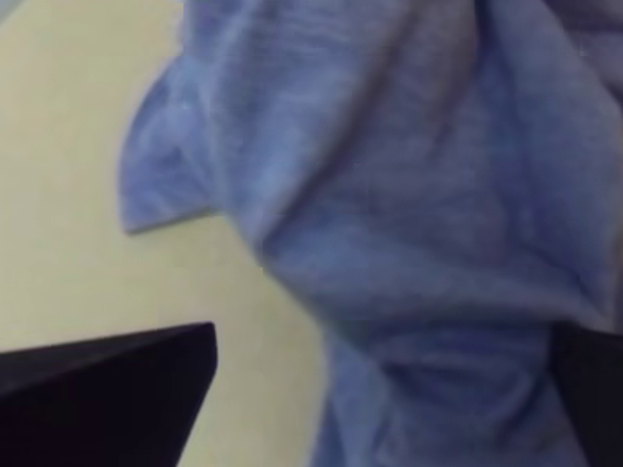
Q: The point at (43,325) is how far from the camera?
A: 23.3 cm
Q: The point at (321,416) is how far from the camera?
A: 17.6 cm
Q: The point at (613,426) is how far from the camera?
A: 8.1 cm
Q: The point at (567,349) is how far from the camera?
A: 10.0 cm
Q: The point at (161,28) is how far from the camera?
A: 30.4 cm
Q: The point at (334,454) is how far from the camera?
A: 16.7 cm
